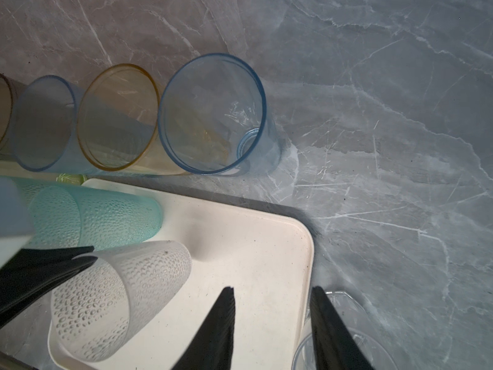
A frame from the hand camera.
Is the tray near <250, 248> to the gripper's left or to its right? Left
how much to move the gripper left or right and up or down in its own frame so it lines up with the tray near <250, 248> Left by 30 mm, down by 112 mm
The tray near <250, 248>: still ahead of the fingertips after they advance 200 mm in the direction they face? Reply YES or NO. NO
